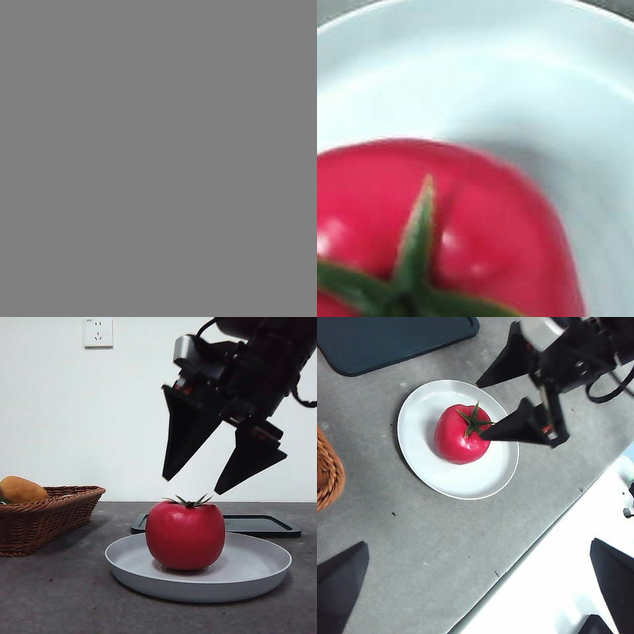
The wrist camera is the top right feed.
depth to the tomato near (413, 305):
142 millimetres
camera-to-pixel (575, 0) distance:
194 millimetres
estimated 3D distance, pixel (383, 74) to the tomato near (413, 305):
91 millimetres
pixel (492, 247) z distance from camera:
151 millimetres
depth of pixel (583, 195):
202 millimetres
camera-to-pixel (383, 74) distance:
213 millimetres
